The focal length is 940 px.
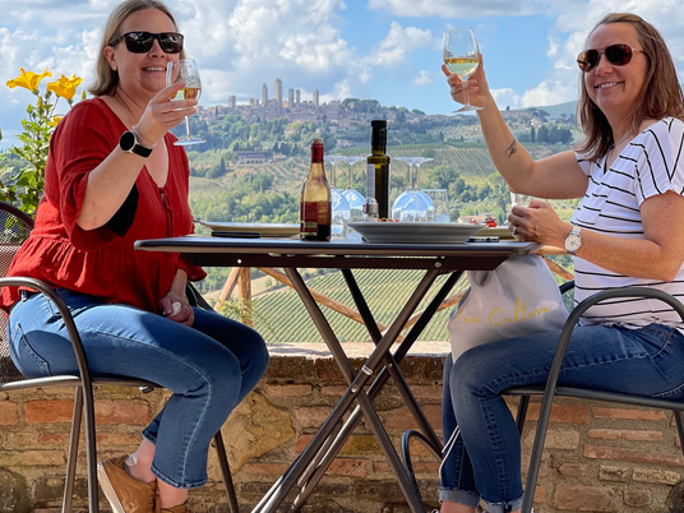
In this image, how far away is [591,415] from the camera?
106 inches

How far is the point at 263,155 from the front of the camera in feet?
40.8

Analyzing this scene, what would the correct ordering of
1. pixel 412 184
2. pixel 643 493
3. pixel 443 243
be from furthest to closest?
pixel 643 493
pixel 412 184
pixel 443 243

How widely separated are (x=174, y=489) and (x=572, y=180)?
1325mm

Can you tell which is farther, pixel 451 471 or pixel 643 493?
pixel 643 493

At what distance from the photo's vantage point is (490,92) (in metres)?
2.65

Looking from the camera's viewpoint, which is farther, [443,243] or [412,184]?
[412,184]

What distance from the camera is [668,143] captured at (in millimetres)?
2047

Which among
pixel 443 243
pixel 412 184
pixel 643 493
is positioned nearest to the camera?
pixel 443 243

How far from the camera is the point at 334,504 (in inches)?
110

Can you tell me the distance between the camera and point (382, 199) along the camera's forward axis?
2360 mm

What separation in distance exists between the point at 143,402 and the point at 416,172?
115 cm

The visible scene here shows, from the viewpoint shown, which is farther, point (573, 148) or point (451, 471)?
point (573, 148)

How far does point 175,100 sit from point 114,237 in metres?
0.41

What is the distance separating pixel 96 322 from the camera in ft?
6.95

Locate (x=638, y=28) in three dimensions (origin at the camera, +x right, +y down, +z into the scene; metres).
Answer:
(0.71, -0.54, 2.25)

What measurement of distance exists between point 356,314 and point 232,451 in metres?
1.29

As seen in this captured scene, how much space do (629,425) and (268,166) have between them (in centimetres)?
1245

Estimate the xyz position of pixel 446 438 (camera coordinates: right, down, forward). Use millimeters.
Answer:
(252, 440, 2264)

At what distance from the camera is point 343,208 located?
2315 mm

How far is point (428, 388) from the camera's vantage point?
2.73 meters

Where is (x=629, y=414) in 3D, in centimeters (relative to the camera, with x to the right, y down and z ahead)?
(82, 45, 266)

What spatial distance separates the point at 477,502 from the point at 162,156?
1.18m
